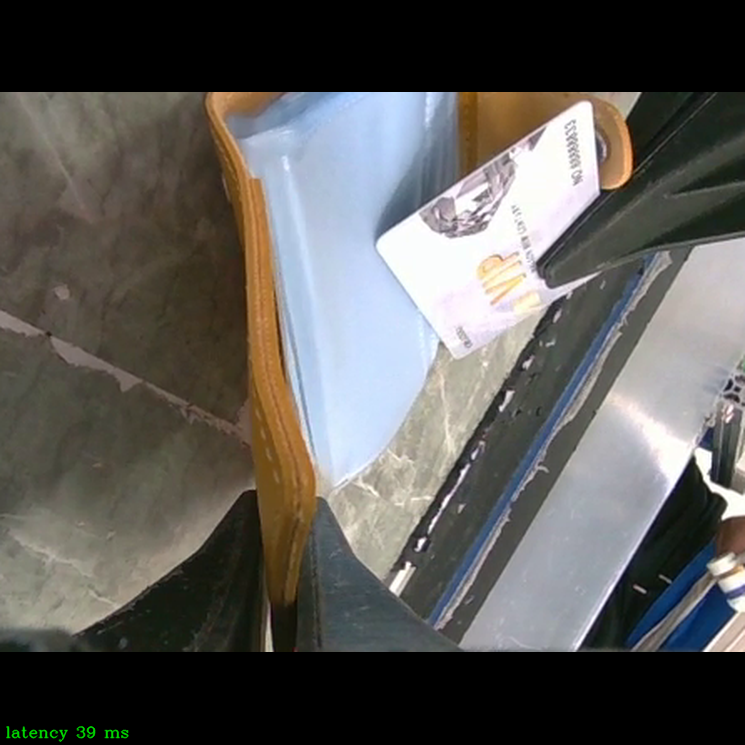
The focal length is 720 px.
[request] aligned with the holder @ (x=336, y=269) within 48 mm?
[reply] Yes
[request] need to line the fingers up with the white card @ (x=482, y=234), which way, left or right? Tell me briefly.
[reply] Relative to my fingers, the white card @ (x=482, y=234) is on my right.
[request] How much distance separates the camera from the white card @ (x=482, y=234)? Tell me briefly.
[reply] The range from the camera to the white card @ (x=482, y=234) is 180 mm.
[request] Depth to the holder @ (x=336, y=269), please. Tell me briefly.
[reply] From the lens, the holder @ (x=336, y=269) is about 161 mm away.
